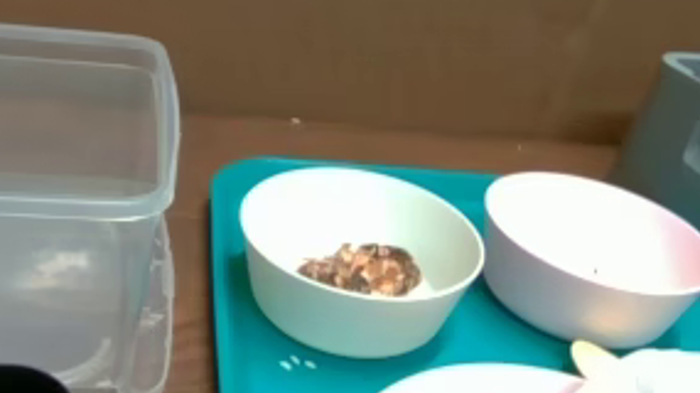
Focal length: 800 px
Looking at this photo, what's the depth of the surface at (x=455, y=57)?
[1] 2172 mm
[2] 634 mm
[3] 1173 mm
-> [2]
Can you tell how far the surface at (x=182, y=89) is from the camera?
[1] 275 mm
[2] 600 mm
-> [2]
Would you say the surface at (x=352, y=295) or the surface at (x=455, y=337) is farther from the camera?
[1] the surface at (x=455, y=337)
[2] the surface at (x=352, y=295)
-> [1]
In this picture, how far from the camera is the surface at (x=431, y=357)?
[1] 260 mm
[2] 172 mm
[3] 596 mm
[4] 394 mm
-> [4]
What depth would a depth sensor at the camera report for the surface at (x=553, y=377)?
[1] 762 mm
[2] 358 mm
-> [2]
